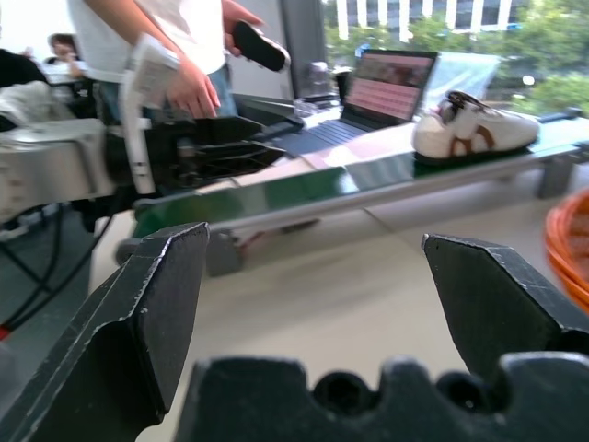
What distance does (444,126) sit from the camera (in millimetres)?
430

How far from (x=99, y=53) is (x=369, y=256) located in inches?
31.92

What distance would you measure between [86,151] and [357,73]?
0.867 m

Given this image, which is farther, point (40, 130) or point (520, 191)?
point (520, 191)

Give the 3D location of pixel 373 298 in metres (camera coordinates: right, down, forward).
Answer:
(0.083, 0.077, 0.369)

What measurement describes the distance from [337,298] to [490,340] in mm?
306

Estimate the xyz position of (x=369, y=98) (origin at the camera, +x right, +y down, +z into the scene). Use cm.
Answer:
(20.7, -32.9, 96.7)

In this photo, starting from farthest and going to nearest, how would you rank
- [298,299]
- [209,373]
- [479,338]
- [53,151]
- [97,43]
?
[97,43] > [298,299] > [53,151] > [479,338] > [209,373]

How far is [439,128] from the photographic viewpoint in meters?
0.431

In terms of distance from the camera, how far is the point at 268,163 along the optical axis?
355 mm

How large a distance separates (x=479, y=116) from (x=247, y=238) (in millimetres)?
320

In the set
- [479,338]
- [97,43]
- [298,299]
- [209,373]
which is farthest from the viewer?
[97,43]

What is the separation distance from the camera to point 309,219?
1.370 ft

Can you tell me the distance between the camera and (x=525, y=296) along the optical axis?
6.5 cm

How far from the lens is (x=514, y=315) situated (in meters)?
0.067

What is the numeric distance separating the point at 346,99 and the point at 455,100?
636 mm

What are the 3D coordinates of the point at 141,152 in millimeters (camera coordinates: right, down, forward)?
(-121, -56, 294)

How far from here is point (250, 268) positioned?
43.5cm

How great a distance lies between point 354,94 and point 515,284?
1.022 metres

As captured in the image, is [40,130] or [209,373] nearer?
[209,373]

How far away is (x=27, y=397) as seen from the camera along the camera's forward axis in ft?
0.168

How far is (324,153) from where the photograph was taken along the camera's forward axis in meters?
0.704

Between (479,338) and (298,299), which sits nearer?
(479,338)
